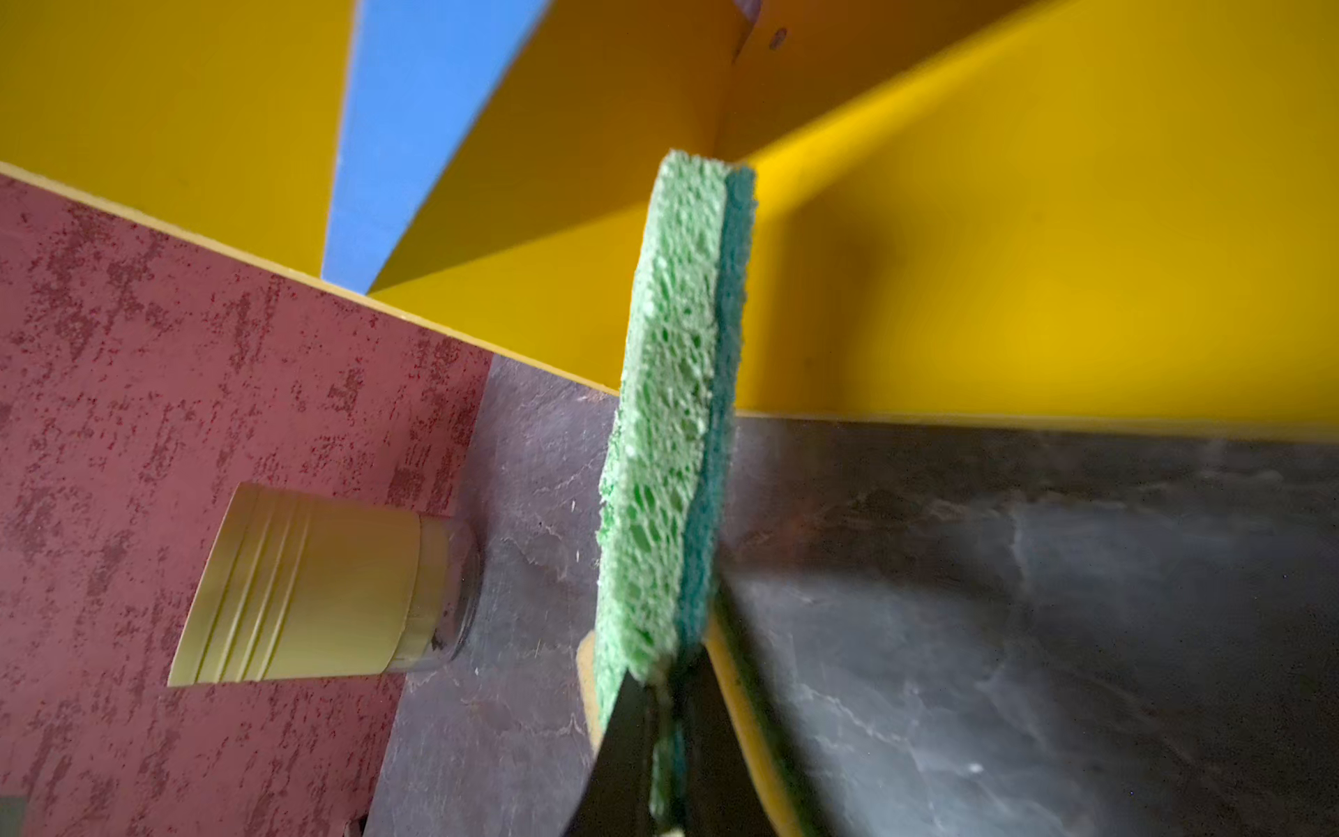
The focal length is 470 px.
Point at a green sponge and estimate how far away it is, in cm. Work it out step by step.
Location: (662, 480)
Edges: (636, 678), (706, 160)
Apparent span = √((706 − 636)² + (678 − 160)²) = 523 px
True span ≈ 8.6 cm
Distance = focal length × true span / apparent span = 470 × 8.6 / 523 = 7.7 cm
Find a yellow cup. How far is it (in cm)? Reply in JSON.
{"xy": [337, 588], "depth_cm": 29.7}
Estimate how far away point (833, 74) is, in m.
0.178
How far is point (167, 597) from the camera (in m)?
0.386
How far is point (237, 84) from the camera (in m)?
0.128
